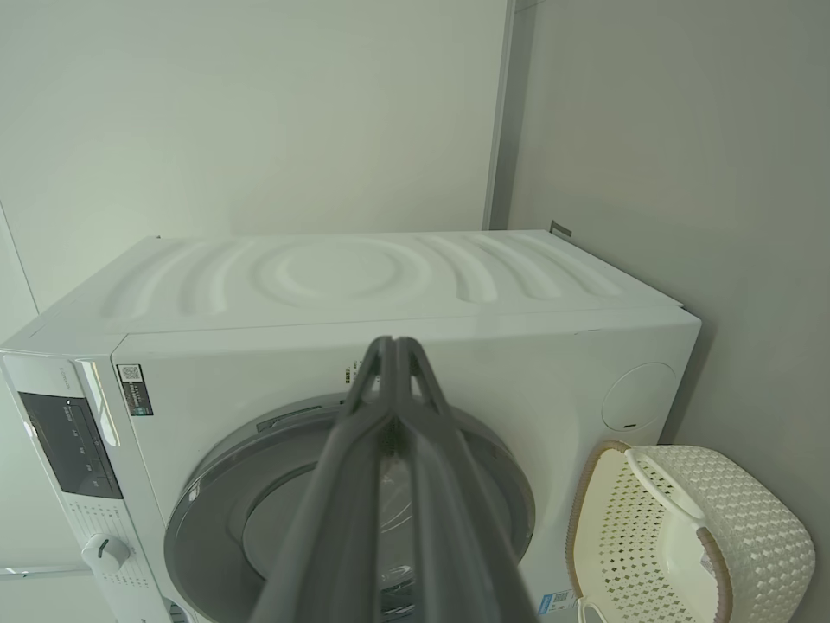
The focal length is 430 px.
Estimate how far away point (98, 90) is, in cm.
79.1
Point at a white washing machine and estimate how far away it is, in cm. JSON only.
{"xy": [178, 373], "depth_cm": 43.6}
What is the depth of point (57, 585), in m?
1.165
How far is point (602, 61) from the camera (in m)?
0.717
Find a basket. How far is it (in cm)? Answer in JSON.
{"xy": [678, 572], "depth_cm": 56.5}
